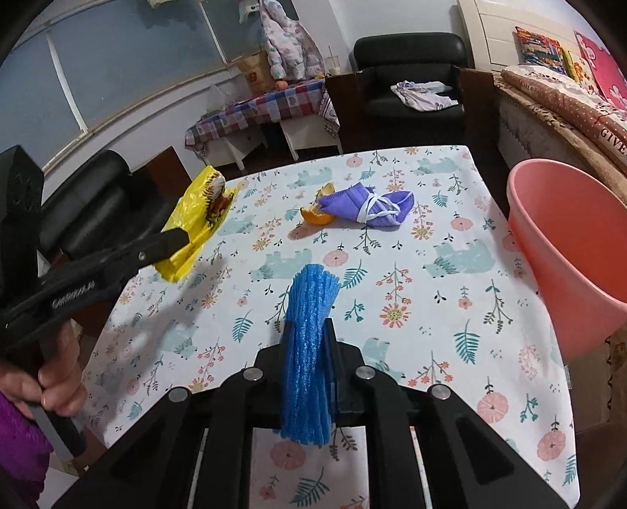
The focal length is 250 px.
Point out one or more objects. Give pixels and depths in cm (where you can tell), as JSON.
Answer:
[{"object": "purple face mask", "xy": [366, 205], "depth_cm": 22.9}, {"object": "blue foam net", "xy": [310, 342]}, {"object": "purple sleeve", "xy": [14, 429]}, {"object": "orange peel", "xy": [317, 213], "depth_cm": 25.0}, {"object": "pink basin", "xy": [550, 234]}]

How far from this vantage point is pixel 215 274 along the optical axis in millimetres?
263

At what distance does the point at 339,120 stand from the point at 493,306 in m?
1.387

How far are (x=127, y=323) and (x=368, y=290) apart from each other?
305mm

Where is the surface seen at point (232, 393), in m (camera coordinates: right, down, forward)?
(-0.026, 0.044, 0.066)

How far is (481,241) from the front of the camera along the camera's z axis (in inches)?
7.28

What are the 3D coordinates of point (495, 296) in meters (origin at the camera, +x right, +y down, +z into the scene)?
(0.139, 0.030, 0.148)

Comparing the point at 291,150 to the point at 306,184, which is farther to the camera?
the point at 291,150

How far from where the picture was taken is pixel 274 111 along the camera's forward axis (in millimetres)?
1383

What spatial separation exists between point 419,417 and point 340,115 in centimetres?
145.8

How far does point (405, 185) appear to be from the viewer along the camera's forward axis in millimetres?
276

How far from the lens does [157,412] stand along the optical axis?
0.167 feet

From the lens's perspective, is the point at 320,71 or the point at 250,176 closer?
the point at 250,176

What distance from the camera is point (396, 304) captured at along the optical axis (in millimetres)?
175

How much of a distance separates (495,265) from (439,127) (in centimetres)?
119.4

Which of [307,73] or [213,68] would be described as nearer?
[307,73]

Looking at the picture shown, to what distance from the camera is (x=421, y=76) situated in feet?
3.806

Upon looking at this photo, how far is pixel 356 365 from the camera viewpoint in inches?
3.32
